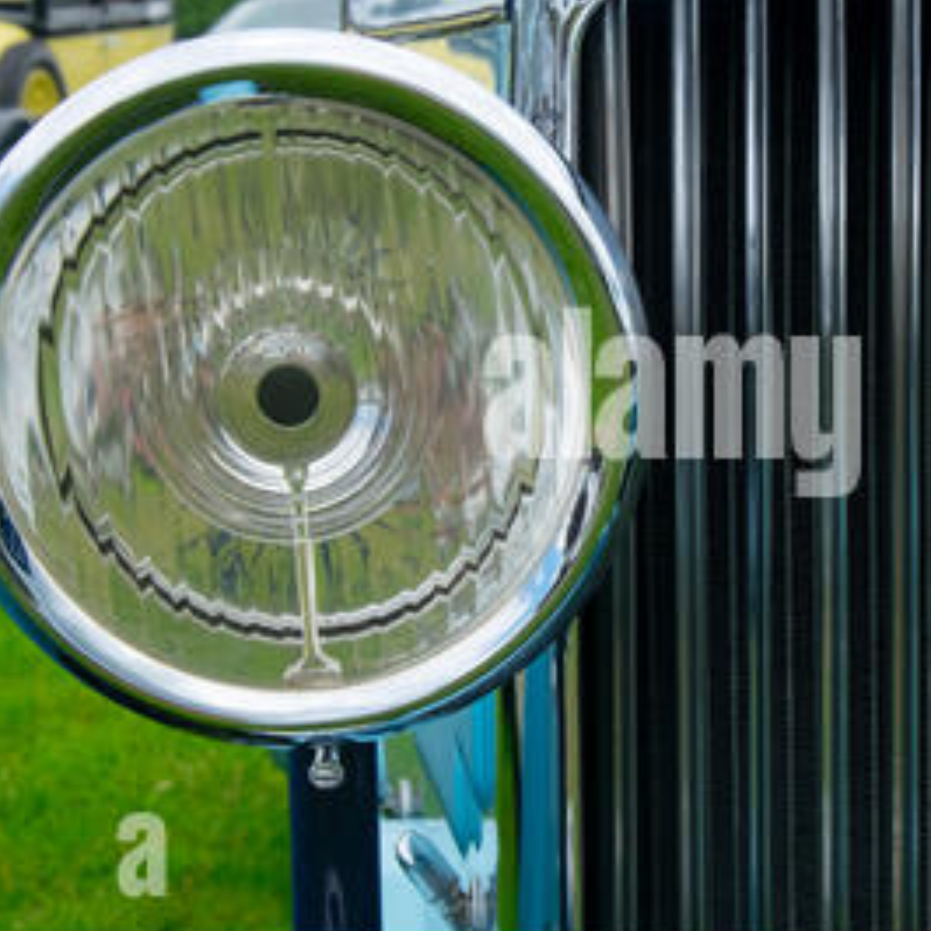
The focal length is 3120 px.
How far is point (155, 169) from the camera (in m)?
1.123
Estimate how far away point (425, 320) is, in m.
1.148
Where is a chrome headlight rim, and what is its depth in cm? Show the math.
Location: (99, 138)
Endpoints: (253, 33), (288, 740)
Size in the image = sqrt((288 - 253)^2 + (740 - 33)^2) = 708 px
Real size ≈ 25.2 cm
Depth = focal length * real size / size in the image = 3120 * 25.2 / 708 = 111.1 cm
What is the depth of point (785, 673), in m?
1.254
